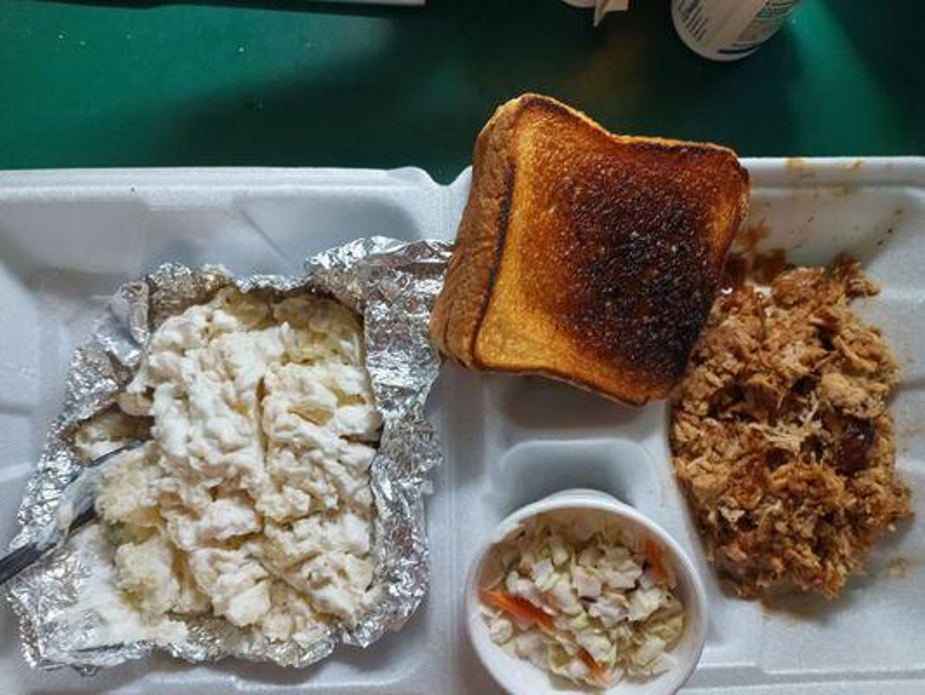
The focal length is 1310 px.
How far does the camera sit from the pulled pork at <788, 431>? -> 19.8 in
Depth reading at point <561, 435>? -> 19.8 in
What's the z-distance of the shredded cabbage at <582, 602> from the camera? -> 18.6 in
Which object, point <648, 21> or point <507, 570>, has more distance to the camera? -> point <648, 21>
